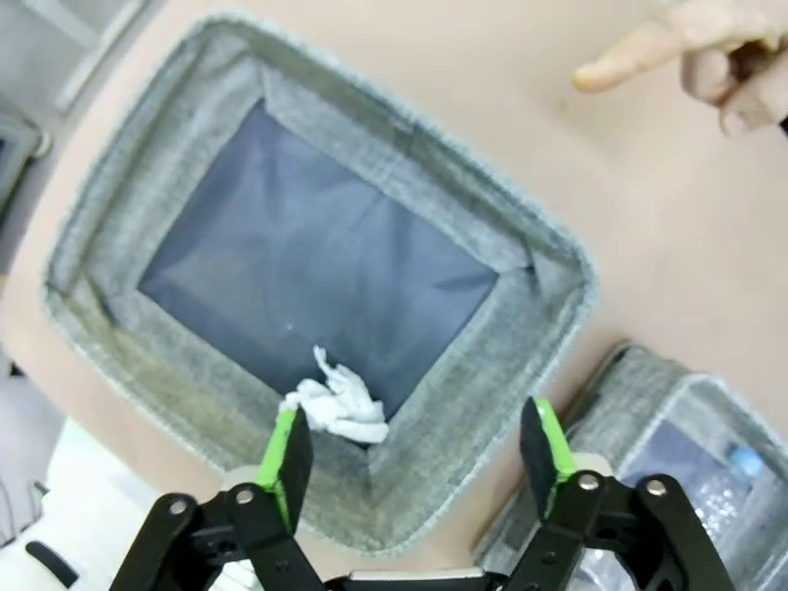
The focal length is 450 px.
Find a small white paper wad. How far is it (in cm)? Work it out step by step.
Location: (339, 404)
Edge pixels: (302, 381), (388, 433)
Span in pixels = sqrt((388 - 302)**2 + (433 - 381)**2) = 100 px
Actual span ~ 6.8 cm
Distance from the camera = focal length * actual span / span in pixels = 450 * 6.8 / 100 = 30.6 cm
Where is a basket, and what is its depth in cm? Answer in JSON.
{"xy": [516, 320], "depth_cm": 29.2}
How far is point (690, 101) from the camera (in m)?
0.298
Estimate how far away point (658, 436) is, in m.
0.308
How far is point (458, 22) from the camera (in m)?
0.291
